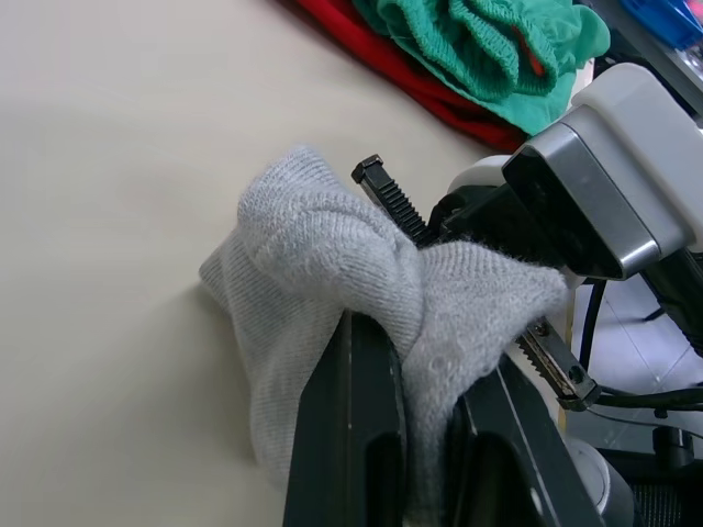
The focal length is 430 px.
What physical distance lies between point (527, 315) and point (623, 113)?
58 mm

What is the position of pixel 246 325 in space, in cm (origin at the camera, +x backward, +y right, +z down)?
(-11.4, -2.8, 1.7)

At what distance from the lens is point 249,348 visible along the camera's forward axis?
0.11 meters

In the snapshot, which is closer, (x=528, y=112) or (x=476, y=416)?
(x=476, y=416)

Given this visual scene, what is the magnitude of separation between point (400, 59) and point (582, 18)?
6.37 inches

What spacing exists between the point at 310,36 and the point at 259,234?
19.3cm

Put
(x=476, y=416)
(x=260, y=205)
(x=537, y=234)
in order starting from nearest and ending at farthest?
(x=476, y=416) < (x=260, y=205) < (x=537, y=234)

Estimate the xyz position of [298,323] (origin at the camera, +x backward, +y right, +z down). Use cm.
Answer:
(-9.8, -1.2, 1.4)

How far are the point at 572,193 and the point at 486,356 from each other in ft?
0.17

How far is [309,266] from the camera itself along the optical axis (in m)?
0.07

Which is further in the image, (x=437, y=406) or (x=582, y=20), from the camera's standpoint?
(x=582, y=20)

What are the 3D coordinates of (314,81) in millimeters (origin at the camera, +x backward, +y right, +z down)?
(-221, -19, -92)

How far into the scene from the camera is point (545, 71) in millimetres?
274

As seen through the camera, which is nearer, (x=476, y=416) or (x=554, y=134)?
(x=476, y=416)

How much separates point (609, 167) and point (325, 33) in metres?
0.20

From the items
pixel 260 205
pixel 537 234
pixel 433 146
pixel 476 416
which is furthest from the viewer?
pixel 433 146

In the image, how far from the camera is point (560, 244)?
0.11 meters

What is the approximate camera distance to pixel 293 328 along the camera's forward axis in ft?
0.33

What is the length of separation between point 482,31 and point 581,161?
0.20 m

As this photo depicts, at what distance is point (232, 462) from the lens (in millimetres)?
125

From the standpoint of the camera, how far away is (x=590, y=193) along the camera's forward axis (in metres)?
0.09

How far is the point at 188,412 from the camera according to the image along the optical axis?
126mm

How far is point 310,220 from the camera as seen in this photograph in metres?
0.08
